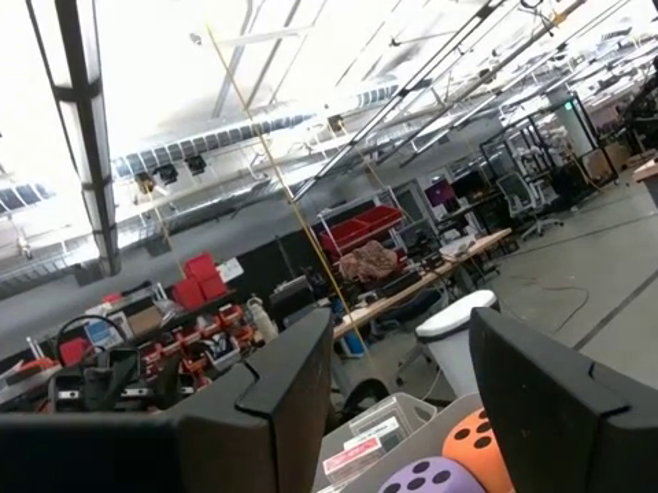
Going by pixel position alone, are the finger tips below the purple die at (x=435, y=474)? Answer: No
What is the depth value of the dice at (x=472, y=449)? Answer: About 37.2 centimetres
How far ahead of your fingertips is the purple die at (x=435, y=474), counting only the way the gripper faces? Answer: About 18.1 centimetres
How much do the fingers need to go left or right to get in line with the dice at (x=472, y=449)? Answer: Right: 8.6 centimetres
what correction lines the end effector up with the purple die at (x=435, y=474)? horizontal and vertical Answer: Right: 5.4 centimetres, down: 24.6 centimetres
